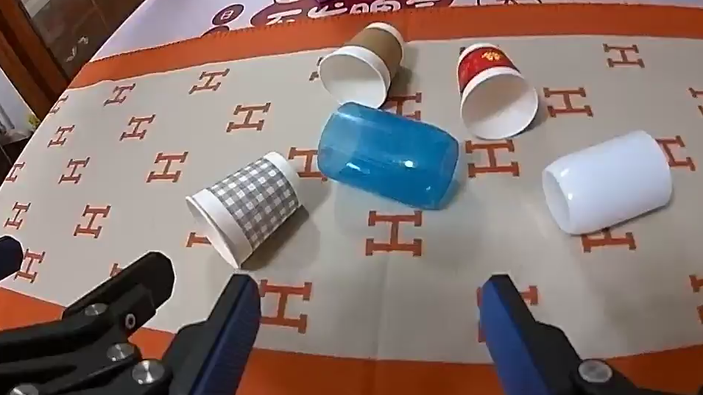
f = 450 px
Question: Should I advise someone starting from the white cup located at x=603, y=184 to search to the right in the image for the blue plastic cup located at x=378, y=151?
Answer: no

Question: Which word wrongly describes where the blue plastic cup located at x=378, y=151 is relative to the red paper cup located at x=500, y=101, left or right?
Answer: right

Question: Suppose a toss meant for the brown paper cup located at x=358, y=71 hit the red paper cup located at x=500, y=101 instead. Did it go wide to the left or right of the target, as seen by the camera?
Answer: right

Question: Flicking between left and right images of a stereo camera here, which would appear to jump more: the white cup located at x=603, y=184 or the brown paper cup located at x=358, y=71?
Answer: the white cup

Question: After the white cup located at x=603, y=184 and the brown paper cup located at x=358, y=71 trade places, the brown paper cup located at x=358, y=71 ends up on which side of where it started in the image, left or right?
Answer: right

